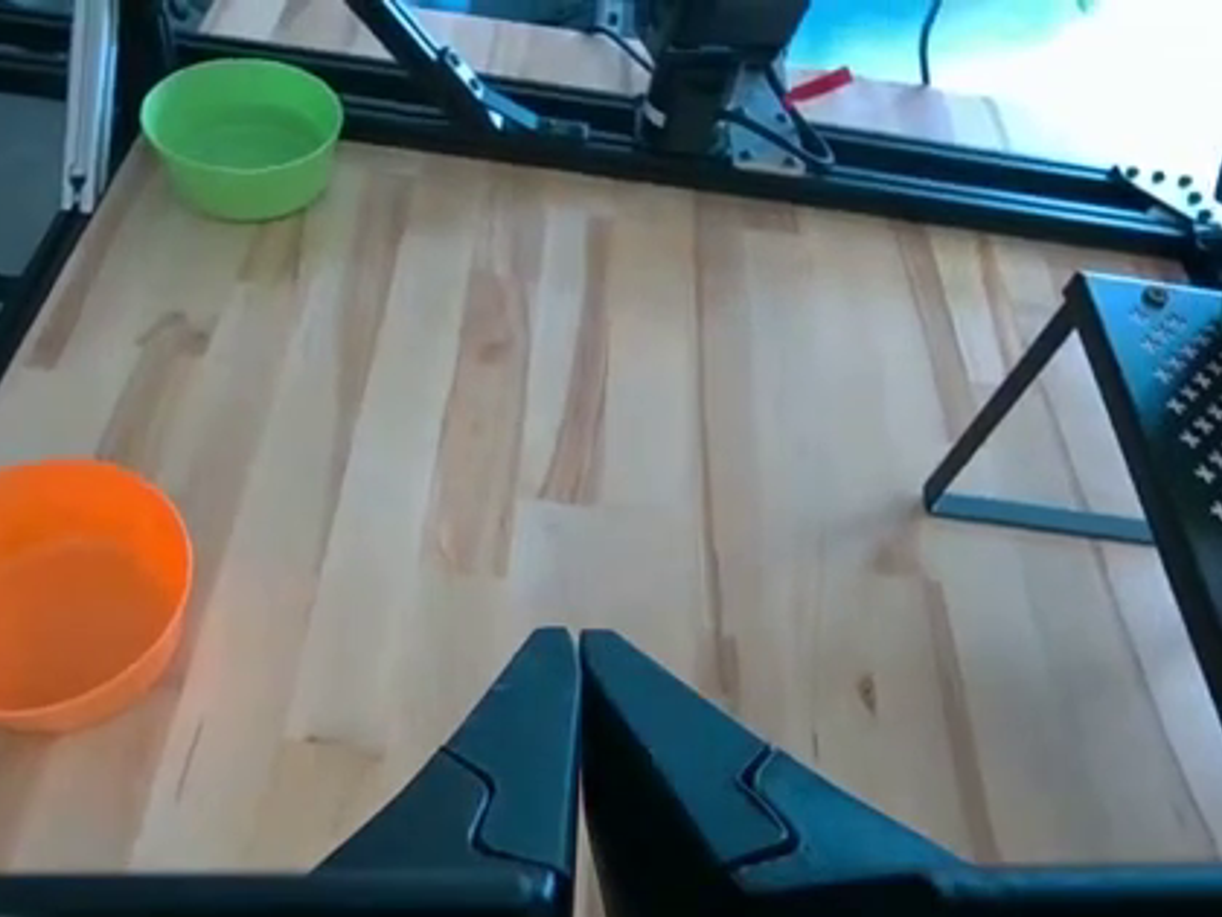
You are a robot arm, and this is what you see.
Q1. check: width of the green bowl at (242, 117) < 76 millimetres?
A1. No.

